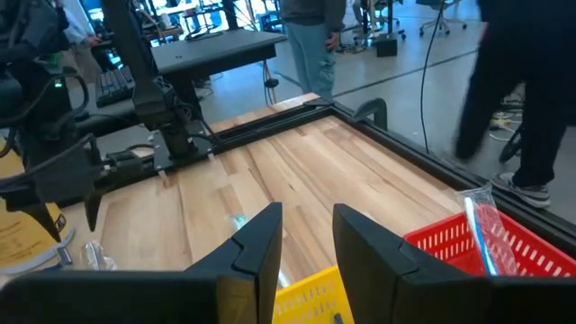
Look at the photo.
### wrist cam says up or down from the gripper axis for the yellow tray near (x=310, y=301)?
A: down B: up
A

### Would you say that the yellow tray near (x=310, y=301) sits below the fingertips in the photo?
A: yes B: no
A

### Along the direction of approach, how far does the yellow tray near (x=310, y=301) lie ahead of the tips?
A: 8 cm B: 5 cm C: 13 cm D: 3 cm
C

